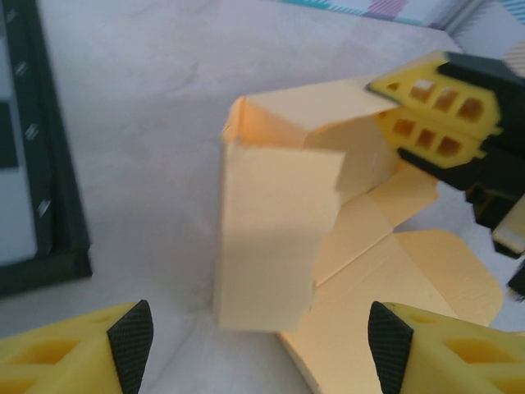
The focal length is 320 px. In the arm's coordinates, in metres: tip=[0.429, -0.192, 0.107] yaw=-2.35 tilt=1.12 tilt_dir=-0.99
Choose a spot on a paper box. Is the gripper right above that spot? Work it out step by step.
Paper box: at (317, 193)
Going straight down, the gripper lands at: (188, 364)
Error right in the image ≈ 0.017 m
Error up in the image ≈ 0.042 m
Image right, in the arm's axes = (cos(yaw), sin(yaw)) = (cos(-2.35), sin(-2.35)) = (-0.703, -0.711)
Image up, in the arm's axes = (-sin(yaw), cos(yaw)) = (0.711, -0.703)
Move = error right × image right + error up × image up = 0.017 × (-0.703, -0.711) + 0.042 × (0.711, -0.703) = (0.018, -0.042) m
Goal = tip + move = (0.429, -0.192) + (0.018, -0.042) = (0.447, -0.234) m
Length of the move = √(0.018² + (-0.042)²) = 0.046 m
Lined up (within 0.02 m)? 0.046 ≥ 0.02, so no
